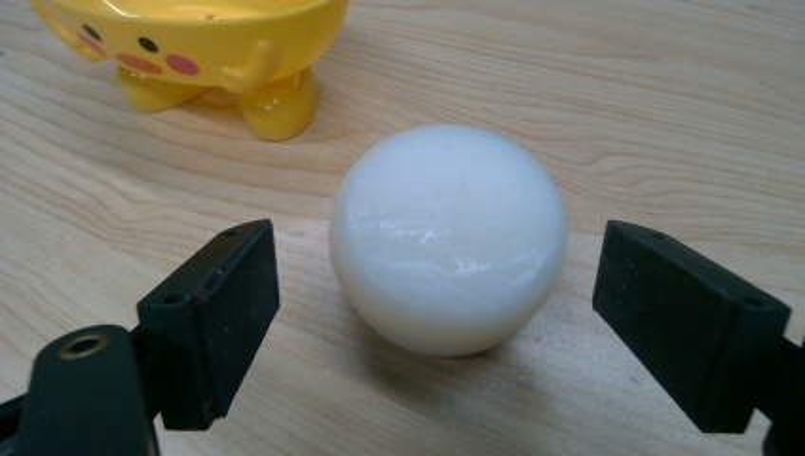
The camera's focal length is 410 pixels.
Question: Which side border of the image, right or left, has less space between it and the yellow dish at (188, 46)?
Answer: Left

Question: If one sentence says the yellow dish at (188, 46) is not left of centre and another says the yellow dish at (188, 46) is not right of centre, which sentence is wrong, the first or the second?
Answer: The first

